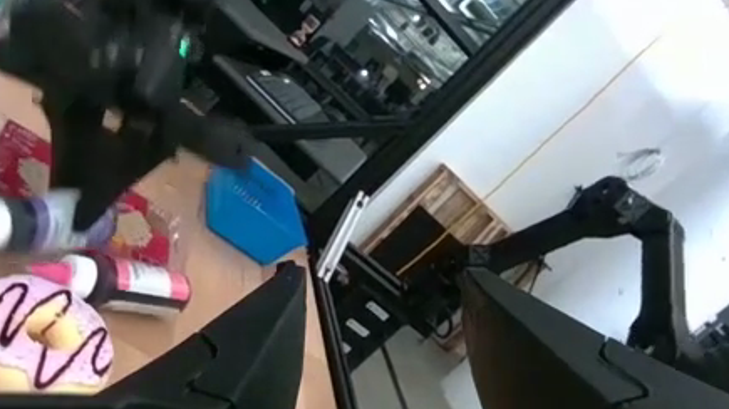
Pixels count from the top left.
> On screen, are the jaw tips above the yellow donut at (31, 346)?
Yes
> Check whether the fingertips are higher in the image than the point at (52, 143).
No
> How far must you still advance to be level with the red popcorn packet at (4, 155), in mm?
~284 millimeters
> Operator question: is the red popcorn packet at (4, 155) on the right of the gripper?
No
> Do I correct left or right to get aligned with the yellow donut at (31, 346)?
Left
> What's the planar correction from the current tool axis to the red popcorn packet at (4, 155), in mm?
Left: 252 millimeters, then down: 52 millimeters
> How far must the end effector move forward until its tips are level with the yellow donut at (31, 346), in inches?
~5.1 inches
